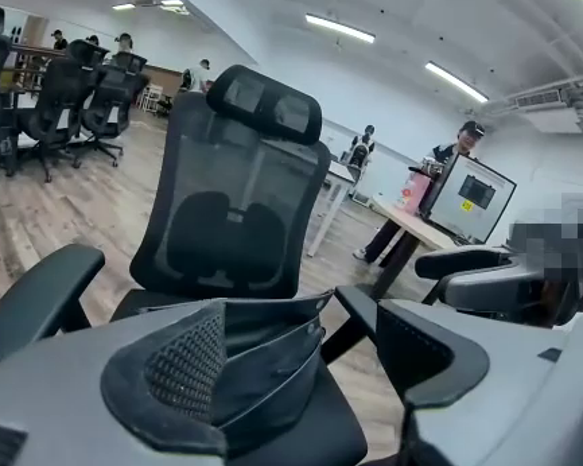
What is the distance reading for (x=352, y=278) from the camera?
5.809ft

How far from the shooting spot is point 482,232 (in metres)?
0.963

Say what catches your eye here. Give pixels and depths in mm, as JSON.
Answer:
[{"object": "bag", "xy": [263, 358], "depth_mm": 295}]

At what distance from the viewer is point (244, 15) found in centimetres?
242.2

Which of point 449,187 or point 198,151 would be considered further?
point 449,187

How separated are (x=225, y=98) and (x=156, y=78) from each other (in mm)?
6088

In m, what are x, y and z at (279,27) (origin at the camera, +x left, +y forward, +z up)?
(0.361, 3.260, 4.687)

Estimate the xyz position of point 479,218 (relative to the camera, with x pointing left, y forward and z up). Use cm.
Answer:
(-114.0, 95.3, 4.4)

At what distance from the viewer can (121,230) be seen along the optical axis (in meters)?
1.103

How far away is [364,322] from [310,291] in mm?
1050

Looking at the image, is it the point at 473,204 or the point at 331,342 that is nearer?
the point at 331,342

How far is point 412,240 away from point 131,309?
1304 mm

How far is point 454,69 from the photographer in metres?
2.320

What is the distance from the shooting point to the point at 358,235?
2.807 meters

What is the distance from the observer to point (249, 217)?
1.906 ft

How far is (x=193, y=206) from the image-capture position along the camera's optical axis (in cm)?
50.9

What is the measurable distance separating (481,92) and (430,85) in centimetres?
138.3

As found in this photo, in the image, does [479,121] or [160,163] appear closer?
[160,163]
